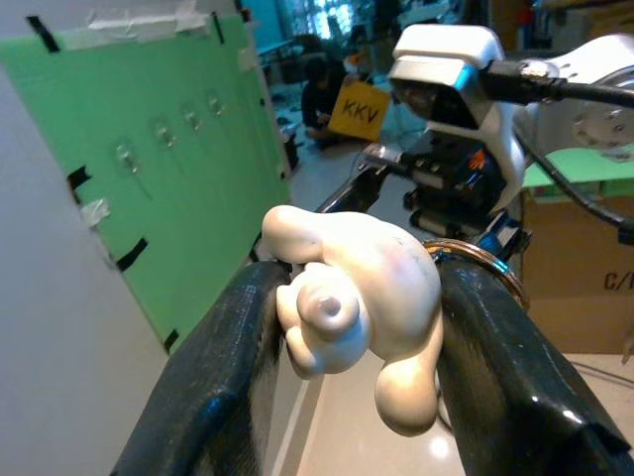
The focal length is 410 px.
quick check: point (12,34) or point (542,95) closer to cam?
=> point (542,95)
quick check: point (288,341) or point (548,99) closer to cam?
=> point (288,341)
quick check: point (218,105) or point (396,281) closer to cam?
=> point (396,281)
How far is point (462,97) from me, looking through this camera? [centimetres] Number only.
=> 16.2
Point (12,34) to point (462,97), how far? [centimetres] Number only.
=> 48.8
